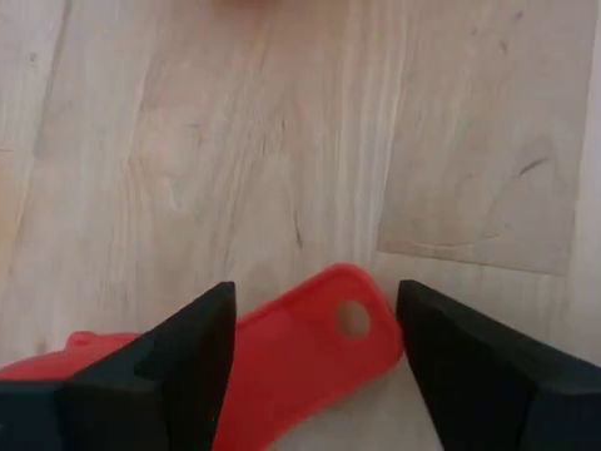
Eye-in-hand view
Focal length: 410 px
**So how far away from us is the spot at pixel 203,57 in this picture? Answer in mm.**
142 mm

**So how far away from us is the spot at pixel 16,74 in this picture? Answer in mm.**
165 mm

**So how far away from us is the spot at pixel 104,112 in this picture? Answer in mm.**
150 mm

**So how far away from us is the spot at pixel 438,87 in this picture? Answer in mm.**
119 mm

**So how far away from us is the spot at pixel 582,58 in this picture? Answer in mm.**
111 mm

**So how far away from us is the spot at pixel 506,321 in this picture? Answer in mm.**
105 mm

